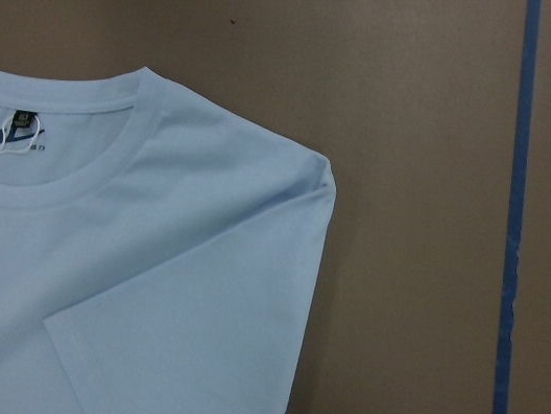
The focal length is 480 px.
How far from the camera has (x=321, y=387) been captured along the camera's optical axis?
330mm

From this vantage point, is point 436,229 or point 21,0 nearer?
point 436,229

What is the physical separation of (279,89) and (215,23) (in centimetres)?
6.7

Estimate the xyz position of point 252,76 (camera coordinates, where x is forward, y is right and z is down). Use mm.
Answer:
(347, -17, -93)

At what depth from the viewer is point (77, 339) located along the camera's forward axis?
33.5 centimetres

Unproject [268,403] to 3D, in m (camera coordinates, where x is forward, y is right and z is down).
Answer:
(0.325, -0.005, 0.132)

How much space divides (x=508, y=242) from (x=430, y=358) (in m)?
0.10

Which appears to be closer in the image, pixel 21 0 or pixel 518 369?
pixel 518 369

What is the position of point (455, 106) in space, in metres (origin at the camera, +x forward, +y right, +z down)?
(0.339, 0.128, -0.071)

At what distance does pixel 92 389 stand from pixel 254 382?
111 mm

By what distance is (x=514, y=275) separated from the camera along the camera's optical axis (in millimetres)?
328

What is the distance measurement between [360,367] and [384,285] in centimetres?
5.8

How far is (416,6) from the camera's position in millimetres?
346

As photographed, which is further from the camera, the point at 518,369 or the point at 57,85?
the point at 57,85

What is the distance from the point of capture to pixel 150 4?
35.4 cm

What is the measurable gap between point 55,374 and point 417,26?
352mm

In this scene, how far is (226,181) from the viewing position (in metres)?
0.34

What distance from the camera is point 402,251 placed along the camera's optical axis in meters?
0.33

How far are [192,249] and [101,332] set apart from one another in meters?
0.08

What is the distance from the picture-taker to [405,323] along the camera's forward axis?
33.0 cm

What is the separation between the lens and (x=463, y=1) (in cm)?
34.4
